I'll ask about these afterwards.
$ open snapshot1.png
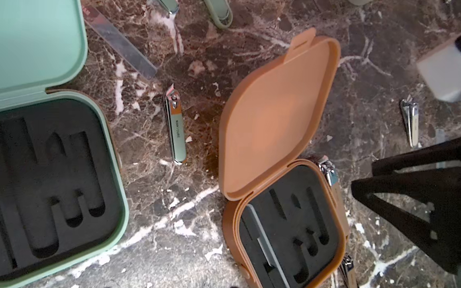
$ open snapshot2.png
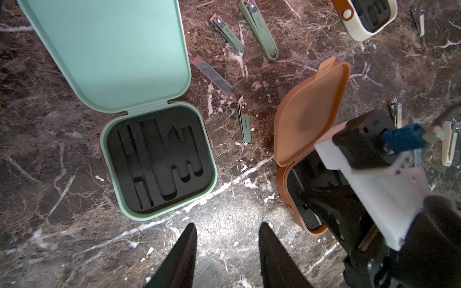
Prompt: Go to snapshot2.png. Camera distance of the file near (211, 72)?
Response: Close to 21.4 cm.

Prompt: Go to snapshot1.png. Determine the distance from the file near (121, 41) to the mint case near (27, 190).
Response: approx 12.5 cm

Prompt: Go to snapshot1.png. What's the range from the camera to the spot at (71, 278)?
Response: 17.2 cm or so.

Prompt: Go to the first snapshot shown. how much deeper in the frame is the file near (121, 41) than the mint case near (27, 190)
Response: by 4.8 cm

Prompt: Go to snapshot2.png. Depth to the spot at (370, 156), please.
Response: Its depth is about 11.1 cm.

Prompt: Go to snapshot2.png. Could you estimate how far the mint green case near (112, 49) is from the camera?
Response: It's roughly 14.3 cm from the lens.

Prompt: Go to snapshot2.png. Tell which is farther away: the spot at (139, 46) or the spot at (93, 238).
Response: It would be the spot at (93, 238).

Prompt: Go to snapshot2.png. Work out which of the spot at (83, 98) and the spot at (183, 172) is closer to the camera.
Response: It looks like the spot at (83, 98) is nearer.

